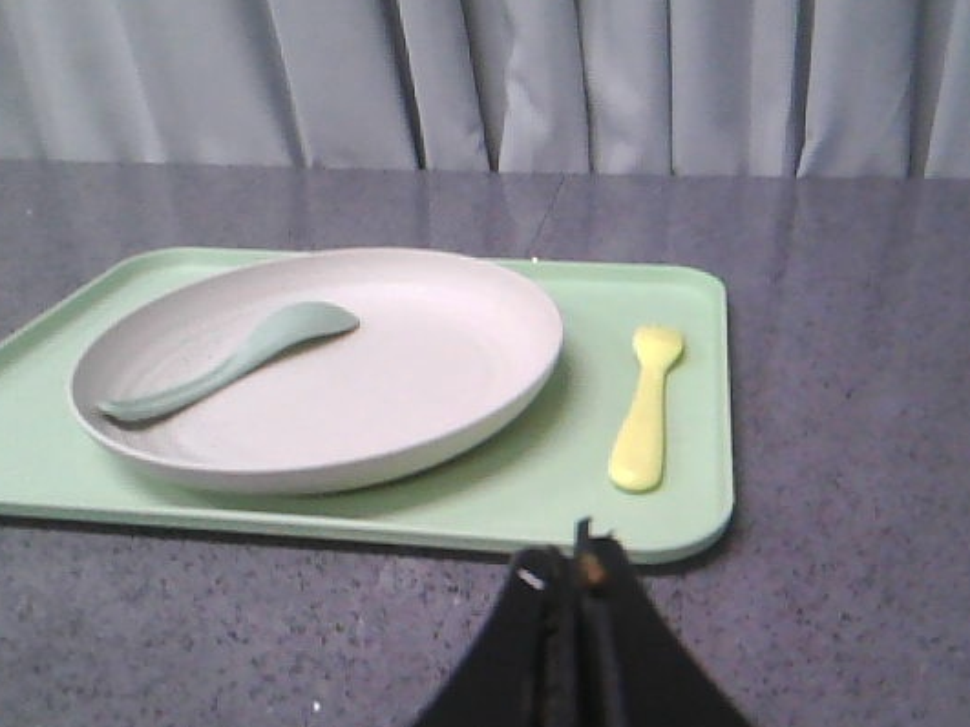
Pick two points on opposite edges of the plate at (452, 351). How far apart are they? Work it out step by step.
Actual size ≈ 21.4 cm
Edges: (72, 402), (562, 344)
Apparent size = √((562 - 72)² + (402 - 344)²) = 493 px
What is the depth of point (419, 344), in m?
0.48
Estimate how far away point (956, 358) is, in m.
0.46
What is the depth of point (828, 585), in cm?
31.9
